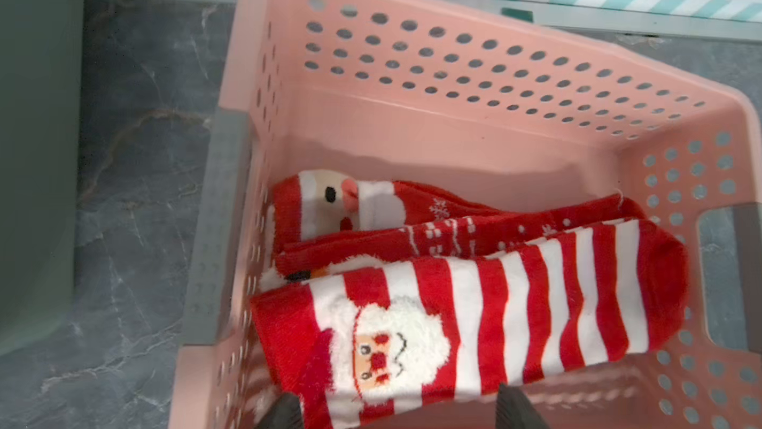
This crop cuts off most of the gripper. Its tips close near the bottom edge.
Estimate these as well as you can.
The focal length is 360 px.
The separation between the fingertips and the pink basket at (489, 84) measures 18.4 centimetres.
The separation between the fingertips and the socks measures 8.6 centimetres.
